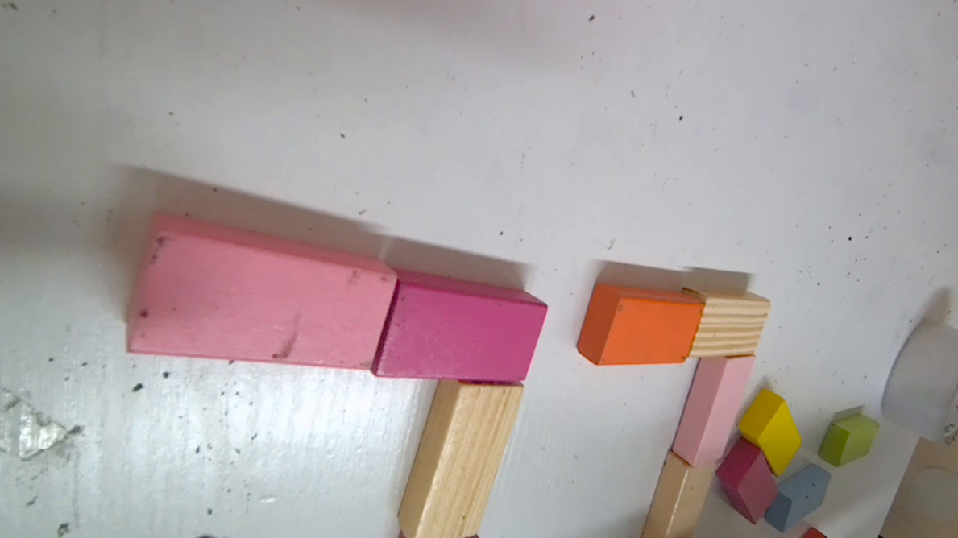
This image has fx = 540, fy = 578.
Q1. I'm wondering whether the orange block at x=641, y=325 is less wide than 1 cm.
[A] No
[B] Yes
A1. [A]

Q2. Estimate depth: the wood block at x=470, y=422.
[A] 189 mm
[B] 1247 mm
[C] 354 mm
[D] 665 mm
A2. [A]

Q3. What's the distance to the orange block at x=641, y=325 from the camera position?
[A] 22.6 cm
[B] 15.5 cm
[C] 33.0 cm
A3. [A]

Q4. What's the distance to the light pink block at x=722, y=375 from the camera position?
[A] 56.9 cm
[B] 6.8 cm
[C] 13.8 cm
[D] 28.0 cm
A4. [D]

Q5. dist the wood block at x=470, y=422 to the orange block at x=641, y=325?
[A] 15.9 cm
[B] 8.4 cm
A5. [B]

